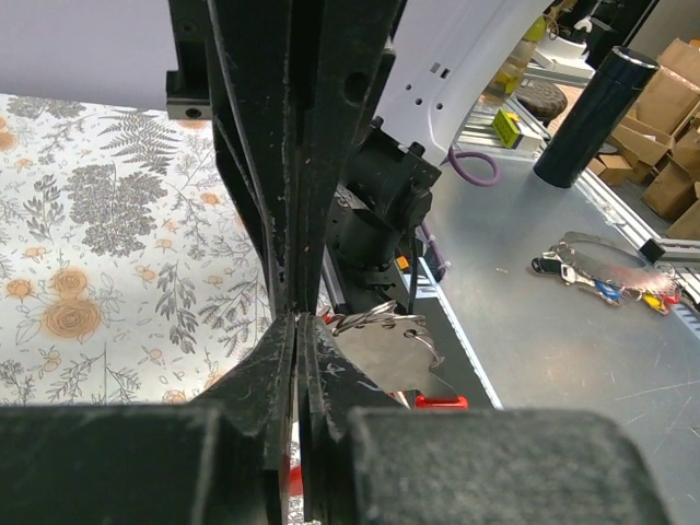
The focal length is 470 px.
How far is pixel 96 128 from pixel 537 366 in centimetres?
58.5

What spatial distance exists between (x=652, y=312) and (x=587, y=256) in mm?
102

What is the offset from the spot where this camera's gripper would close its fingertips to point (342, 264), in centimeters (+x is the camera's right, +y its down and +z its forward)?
(0.7, -1.8, 35.5)

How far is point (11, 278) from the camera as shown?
1.245 ft

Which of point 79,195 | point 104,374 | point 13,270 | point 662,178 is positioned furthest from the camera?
point 662,178

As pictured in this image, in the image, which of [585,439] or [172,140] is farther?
[172,140]

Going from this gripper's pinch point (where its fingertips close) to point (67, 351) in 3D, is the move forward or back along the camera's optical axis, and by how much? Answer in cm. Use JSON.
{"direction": "forward", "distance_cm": 20.1}

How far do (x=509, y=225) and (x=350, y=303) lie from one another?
0.315 metres

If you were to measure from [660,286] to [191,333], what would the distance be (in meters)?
0.615

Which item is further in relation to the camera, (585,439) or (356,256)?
(356,256)

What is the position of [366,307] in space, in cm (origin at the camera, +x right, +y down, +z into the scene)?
(1.6, 4.5, 47.1)

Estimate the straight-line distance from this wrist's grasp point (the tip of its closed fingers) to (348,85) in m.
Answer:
0.073

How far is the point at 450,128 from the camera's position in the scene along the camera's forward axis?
413 mm

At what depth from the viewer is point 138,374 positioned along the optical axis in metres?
0.355

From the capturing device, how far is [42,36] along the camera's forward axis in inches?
21.94

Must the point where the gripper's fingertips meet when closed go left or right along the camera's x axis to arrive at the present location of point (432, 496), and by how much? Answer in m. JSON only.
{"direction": "right", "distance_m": 0.021}

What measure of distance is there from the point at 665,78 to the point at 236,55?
3.847m

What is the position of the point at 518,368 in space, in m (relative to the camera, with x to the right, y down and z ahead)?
(0.167, 0.105, 0.481)

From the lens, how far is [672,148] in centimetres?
304.6

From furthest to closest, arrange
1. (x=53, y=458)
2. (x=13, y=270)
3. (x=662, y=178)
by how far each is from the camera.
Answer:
(x=662, y=178), (x=13, y=270), (x=53, y=458)

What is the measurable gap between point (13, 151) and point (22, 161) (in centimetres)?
2.1

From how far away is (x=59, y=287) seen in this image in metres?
0.389

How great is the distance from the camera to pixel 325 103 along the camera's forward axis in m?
0.129

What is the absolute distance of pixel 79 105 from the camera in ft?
1.950

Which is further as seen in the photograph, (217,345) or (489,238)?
(489,238)

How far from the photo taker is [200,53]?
16.5cm

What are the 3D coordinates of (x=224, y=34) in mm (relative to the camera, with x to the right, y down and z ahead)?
(-31, -56, 114)
